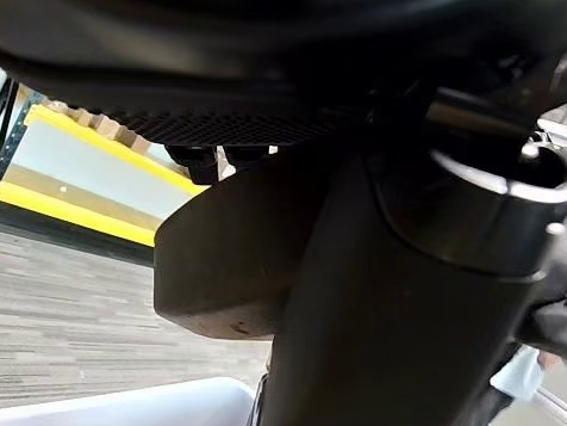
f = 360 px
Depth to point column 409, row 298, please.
It's 6.3cm away.
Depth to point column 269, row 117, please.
It's 6.8cm away.
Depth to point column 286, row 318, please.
It's 8.5cm away.
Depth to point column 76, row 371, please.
It's 101.4cm away.
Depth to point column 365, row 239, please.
It's 6.4cm away.
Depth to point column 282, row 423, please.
It's 8.3cm away.
